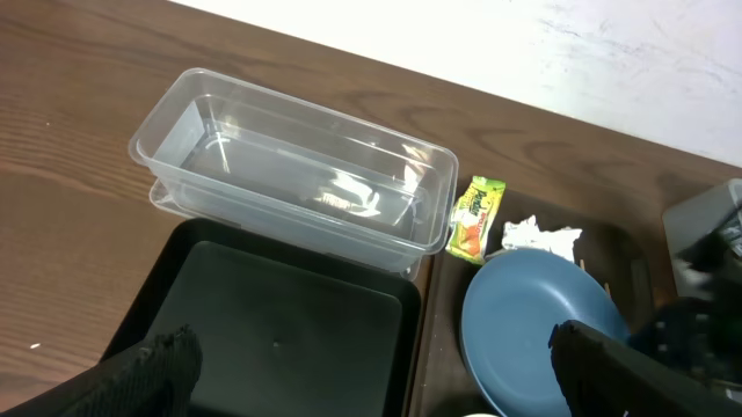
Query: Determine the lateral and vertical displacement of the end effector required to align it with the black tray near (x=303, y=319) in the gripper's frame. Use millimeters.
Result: left: 75 mm; down: 211 mm
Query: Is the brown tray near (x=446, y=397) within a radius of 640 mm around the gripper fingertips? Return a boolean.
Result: true
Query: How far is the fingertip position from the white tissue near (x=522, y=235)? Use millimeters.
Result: around 435 mm
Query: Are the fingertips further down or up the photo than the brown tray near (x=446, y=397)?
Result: up
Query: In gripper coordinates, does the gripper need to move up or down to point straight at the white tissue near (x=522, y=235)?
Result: down
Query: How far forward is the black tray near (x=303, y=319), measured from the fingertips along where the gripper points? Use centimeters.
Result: around 23.9 cm
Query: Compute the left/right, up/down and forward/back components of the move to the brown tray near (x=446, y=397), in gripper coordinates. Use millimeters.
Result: right: 77 mm; down: 280 mm; forward: 196 mm
